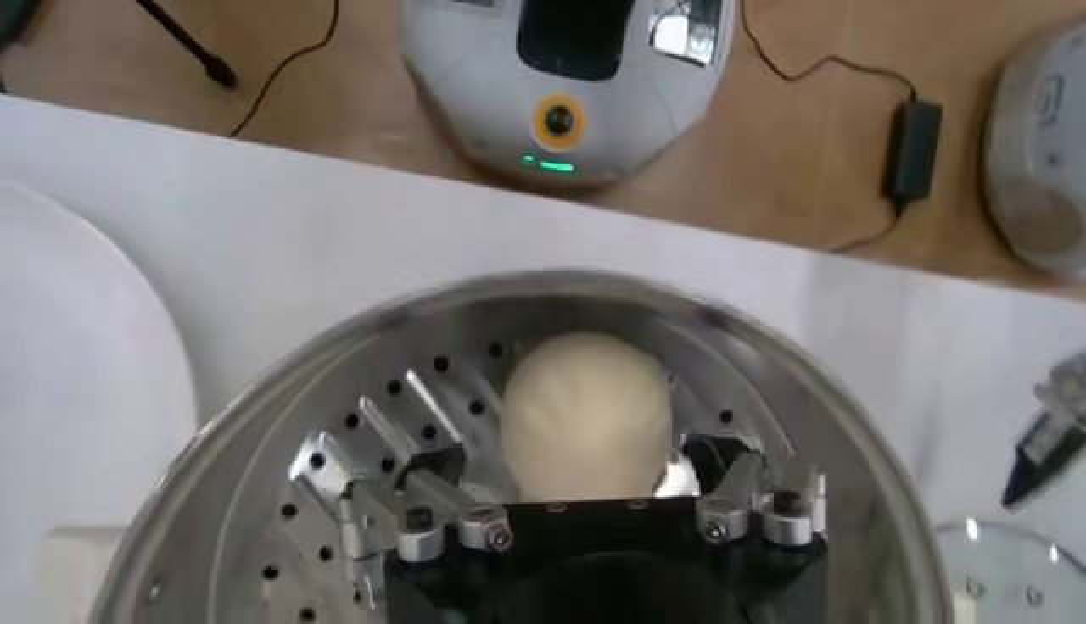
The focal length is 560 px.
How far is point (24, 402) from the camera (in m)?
0.353
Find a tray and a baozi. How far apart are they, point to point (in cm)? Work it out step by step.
Tray: at (306, 492), depth ~ 24.3 cm
Baozi: at (586, 407), depth ~ 21.1 cm
Gap in the image plane ~ 12.7 cm
Depth gap = 24.3 - 21.1 = 3.2 cm
Straight-line distance = sqrt(gap in the image plane**2 + depth gap**2) = sqrt(12.7**2 + 3.2**2) = 13.1 cm
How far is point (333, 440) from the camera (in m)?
0.243
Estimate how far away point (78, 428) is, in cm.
35.6
